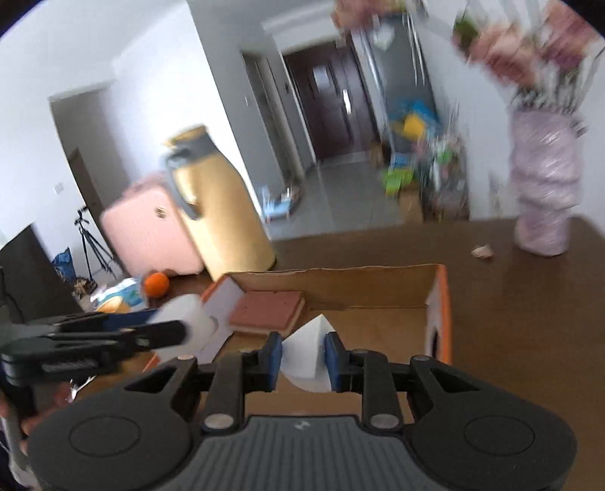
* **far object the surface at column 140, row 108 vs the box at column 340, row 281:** surface at column 140, row 108
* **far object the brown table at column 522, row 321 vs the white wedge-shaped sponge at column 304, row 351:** brown table
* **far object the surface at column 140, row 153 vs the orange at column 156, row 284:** surface at column 140, row 153
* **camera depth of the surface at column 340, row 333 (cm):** 36
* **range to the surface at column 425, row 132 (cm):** 193
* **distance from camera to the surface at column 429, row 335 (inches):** 12
